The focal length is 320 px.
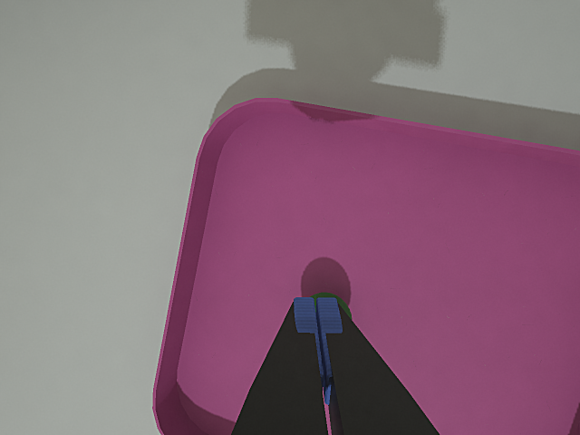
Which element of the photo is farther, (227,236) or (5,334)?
(5,334)

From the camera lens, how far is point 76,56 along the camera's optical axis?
271 millimetres

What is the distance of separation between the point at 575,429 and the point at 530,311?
82mm

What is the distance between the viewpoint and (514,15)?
20.5cm

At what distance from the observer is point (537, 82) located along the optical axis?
0.20 m

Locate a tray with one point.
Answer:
(399,251)

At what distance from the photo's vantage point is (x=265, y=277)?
0.809 feet

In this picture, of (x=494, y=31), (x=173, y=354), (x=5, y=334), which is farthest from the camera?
(x=5, y=334)

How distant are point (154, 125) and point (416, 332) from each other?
255mm

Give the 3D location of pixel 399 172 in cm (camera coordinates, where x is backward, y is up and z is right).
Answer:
(-22.2, 3.1, 7.6)

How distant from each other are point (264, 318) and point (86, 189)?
0.19 metres

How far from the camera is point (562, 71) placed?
201mm

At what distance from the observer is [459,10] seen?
0.691 feet

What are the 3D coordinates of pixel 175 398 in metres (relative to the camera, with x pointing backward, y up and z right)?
(-0.264, -0.149, -0.094)

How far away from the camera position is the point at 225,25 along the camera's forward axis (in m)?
0.24

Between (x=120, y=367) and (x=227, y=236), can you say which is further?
(x=120, y=367)

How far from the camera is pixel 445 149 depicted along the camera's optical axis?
0.21m

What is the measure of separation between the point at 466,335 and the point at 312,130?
17.8 cm
